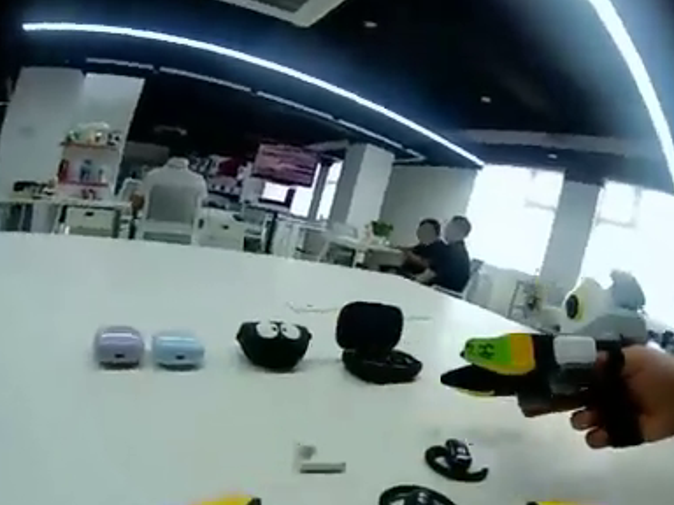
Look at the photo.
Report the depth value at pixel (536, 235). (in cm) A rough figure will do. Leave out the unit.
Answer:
460
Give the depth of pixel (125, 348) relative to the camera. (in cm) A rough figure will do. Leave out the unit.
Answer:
27
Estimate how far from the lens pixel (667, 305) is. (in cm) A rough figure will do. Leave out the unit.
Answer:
291
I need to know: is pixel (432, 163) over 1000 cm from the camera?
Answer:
Nope
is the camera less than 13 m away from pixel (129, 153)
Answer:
Yep
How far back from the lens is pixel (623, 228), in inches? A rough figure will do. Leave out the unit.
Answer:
140
